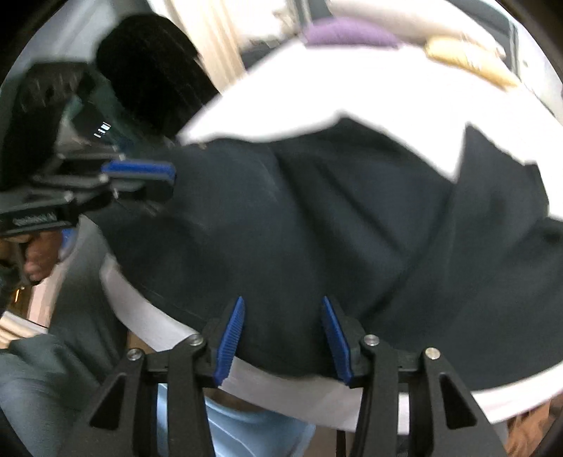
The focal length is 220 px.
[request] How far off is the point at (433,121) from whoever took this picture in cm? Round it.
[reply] About 25 cm.
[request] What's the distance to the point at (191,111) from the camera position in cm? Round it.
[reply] Looks like 98 cm.
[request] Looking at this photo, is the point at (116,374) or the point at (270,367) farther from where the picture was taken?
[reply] The point at (270,367) is deeper.
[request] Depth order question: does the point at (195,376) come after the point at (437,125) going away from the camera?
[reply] No.
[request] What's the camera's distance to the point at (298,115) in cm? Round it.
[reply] Its depth is about 33 cm.
